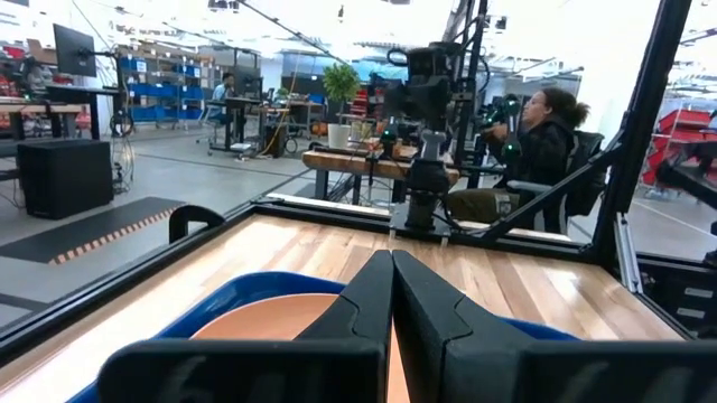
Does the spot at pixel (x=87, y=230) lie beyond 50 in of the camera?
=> yep
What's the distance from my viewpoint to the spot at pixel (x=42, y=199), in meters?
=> around 2.797 m
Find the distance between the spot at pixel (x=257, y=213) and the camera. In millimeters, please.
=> around 812 mm
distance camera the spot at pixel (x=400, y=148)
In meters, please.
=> around 1.945 m
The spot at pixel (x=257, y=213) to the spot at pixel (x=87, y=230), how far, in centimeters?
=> around 262.0 cm
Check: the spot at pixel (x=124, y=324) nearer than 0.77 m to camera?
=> yep
